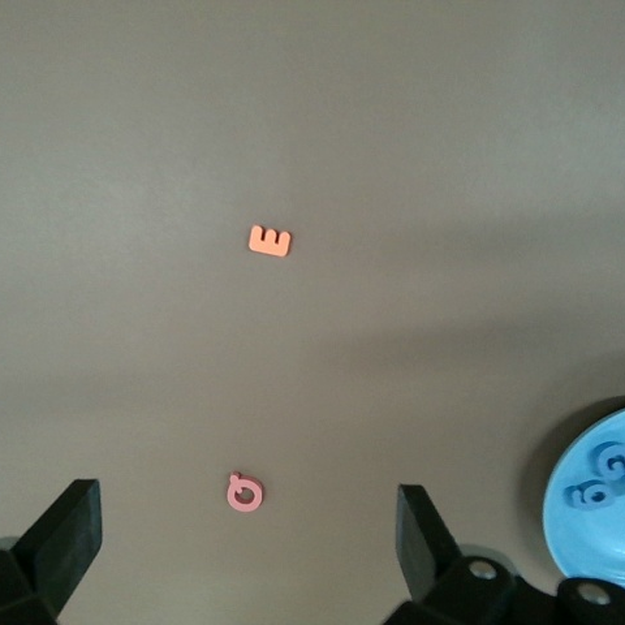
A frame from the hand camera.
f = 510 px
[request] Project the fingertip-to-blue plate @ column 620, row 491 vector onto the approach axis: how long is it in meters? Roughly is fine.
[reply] about 0.27 m
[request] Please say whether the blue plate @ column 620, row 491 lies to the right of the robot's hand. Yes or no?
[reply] yes
